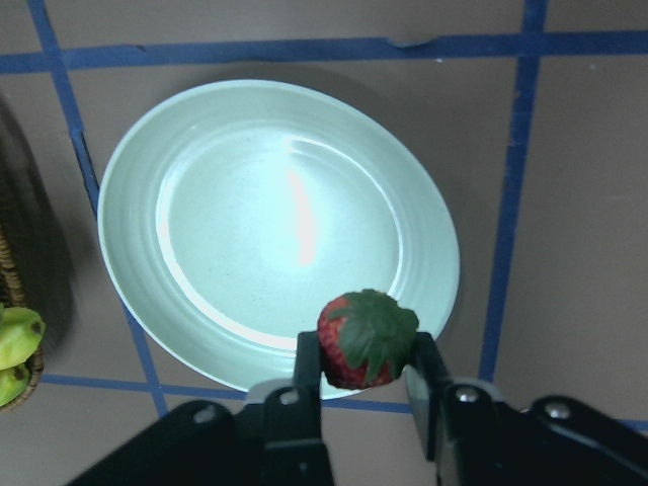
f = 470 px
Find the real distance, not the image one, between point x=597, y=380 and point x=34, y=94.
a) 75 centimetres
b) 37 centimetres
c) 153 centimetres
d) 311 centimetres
b

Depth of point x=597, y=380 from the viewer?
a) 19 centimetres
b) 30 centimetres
b

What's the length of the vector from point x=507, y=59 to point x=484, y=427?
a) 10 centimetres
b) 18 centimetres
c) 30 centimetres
b

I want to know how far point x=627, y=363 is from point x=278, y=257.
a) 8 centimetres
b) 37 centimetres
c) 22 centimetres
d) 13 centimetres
c

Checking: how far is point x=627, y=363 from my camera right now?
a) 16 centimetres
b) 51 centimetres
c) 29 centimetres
c

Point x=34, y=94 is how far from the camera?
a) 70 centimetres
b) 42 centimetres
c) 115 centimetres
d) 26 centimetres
d

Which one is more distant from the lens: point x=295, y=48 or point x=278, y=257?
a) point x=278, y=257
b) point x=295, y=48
a

